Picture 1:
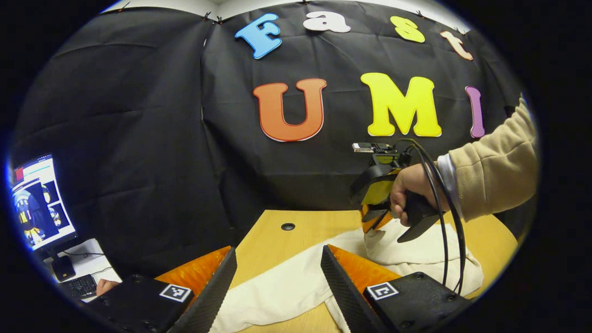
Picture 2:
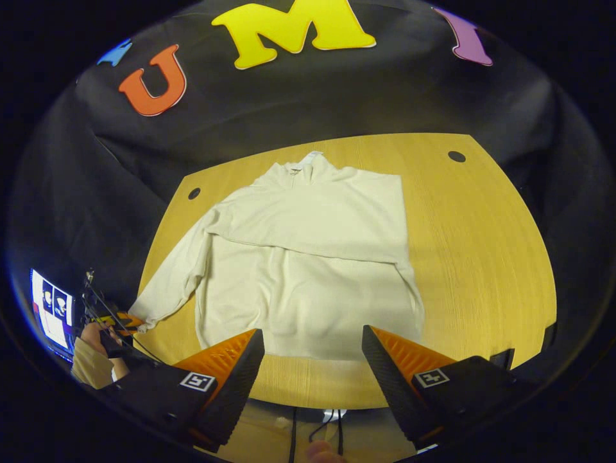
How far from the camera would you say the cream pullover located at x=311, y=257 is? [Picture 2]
~15.6 inches
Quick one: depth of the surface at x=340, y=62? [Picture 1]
~24.1 inches
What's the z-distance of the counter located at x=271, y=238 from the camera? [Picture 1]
~21.7 inches
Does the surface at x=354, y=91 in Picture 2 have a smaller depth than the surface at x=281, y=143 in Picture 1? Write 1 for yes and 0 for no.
1
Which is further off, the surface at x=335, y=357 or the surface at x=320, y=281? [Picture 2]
the surface at x=320, y=281
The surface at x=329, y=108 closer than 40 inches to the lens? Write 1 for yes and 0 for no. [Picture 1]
1
